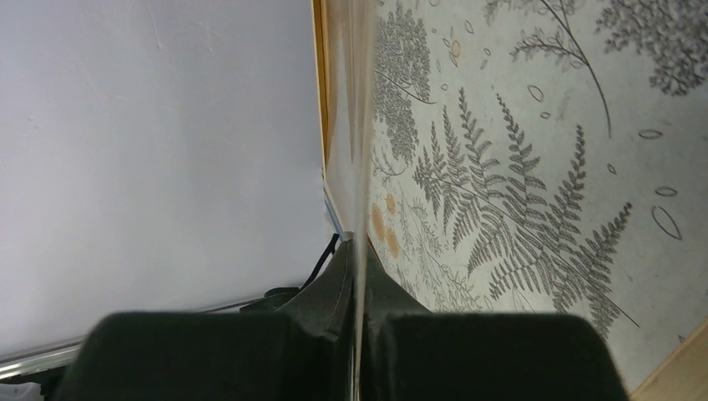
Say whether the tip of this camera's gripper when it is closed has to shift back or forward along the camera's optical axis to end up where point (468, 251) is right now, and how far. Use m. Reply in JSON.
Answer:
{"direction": "forward", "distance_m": 0.049}

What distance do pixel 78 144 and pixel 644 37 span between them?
2.164 feet

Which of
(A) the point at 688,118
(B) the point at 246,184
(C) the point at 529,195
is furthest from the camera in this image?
(B) the point at 246,184

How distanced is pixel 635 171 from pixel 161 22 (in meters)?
0.56

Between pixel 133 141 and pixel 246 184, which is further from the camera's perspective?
pixel 246 184

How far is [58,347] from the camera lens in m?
0.72

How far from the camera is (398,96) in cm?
25.2

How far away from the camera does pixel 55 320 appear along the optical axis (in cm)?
68.3

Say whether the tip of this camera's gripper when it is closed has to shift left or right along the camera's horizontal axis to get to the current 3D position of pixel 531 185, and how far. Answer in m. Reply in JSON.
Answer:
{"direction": "right", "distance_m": 0.069}

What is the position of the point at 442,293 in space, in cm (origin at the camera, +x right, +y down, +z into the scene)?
(5.8, 6.0, 24.3)

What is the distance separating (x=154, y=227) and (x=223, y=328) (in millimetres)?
698

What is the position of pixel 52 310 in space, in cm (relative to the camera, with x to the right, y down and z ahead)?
(-57.4, 19.9, 67.1)

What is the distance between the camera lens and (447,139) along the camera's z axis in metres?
0.20

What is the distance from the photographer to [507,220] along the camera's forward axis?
160mm

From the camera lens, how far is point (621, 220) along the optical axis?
0.348ft

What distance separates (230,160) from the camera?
613mm

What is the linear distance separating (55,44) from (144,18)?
11.5cm

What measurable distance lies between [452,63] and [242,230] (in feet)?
1.95

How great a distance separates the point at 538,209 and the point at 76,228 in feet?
2.33

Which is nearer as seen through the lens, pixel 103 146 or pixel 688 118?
pixel 688 118

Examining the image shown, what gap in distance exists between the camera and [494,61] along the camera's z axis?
14.8cm

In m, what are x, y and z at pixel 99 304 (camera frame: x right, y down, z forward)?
(-0.500, 0.194, 0.693)

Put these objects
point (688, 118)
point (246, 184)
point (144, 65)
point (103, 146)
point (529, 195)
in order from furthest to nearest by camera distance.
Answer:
1. point (246, 184)
2. point (103, 146)
3. point (144, 65)
4. point (529, 195)
5. point (688, 118)

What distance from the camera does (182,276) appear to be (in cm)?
71.3

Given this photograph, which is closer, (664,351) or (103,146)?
(664,351)

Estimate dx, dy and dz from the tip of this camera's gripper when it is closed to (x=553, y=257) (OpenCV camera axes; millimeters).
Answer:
(75, 2, -13)

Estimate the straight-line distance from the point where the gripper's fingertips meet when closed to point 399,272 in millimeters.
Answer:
188
